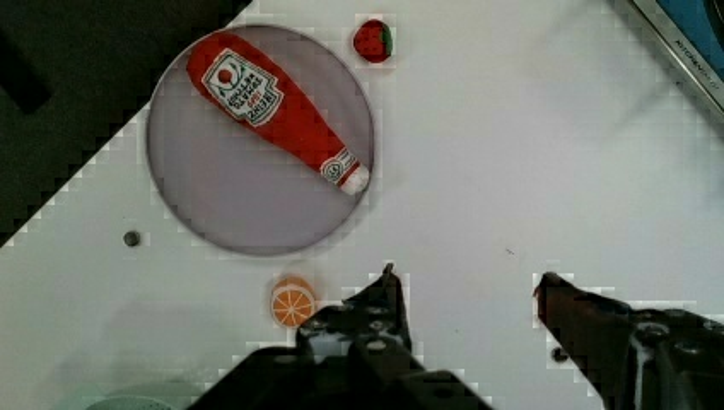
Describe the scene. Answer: A red ketchup bottle with a white cap lies on a round grey plate on a white surface. A small toy-like strawberry and an orange slice sit near the plate. Black gripper fingers reach in from the bottom of the view.
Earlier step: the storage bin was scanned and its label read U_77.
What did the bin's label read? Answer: U_77
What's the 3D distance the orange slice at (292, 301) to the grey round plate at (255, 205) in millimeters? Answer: 96 mm
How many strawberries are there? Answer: One
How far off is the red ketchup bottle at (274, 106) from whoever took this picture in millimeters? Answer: 450 mm
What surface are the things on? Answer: A white tabletop
